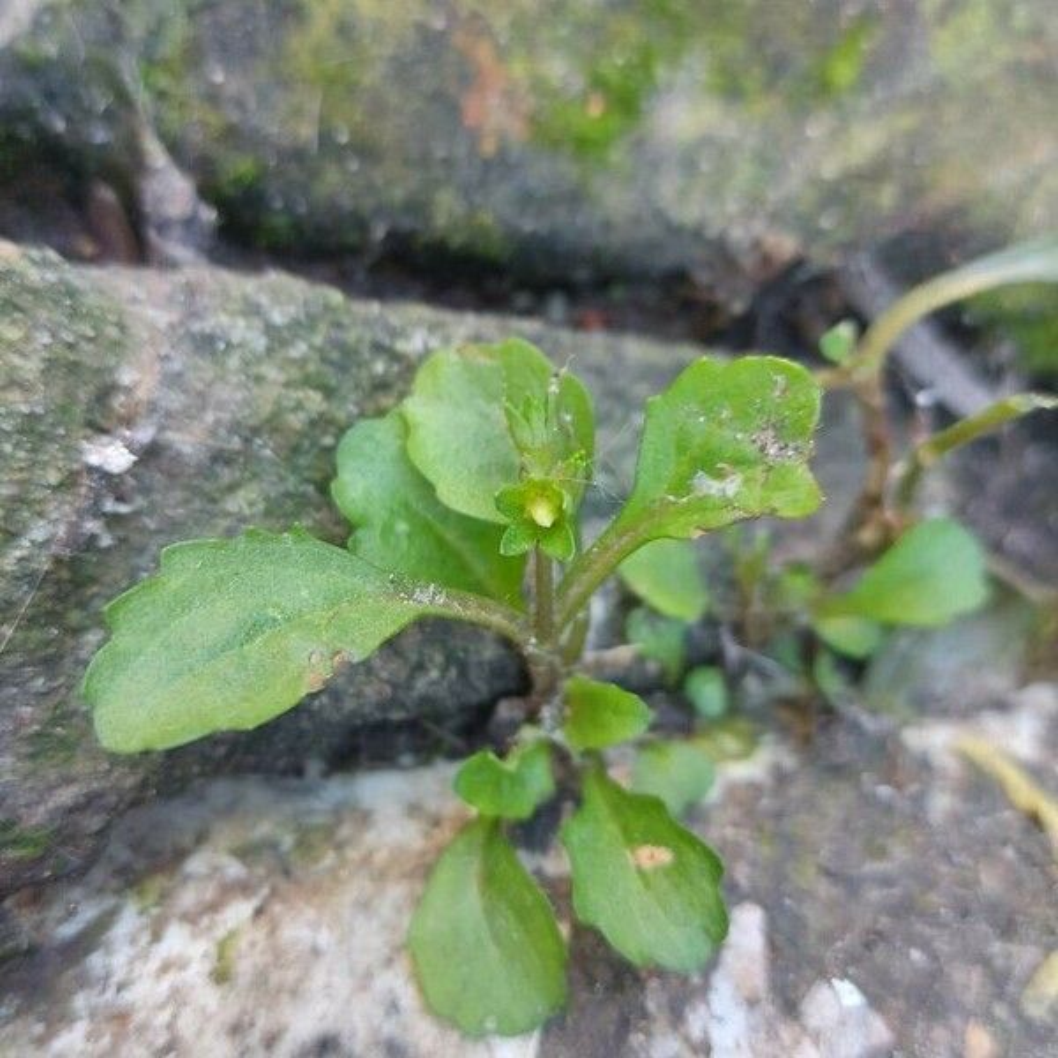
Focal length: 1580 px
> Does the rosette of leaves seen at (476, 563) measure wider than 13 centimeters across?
No
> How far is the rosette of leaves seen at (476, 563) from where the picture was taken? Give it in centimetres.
15.4 centimeters
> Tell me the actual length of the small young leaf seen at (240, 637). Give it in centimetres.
3.1 centimeters
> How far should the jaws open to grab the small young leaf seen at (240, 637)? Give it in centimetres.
1.6 centimeters
